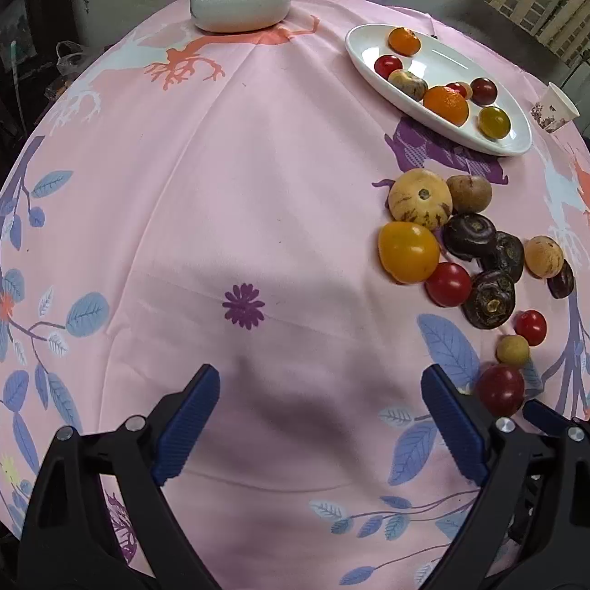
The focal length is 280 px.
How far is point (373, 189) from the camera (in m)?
0.201
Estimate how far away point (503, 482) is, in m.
0.045
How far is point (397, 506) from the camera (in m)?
0.143
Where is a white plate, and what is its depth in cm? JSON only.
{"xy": [439, 65], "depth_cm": 27.7}
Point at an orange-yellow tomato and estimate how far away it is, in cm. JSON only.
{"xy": [406, 246], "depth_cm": 16.4}
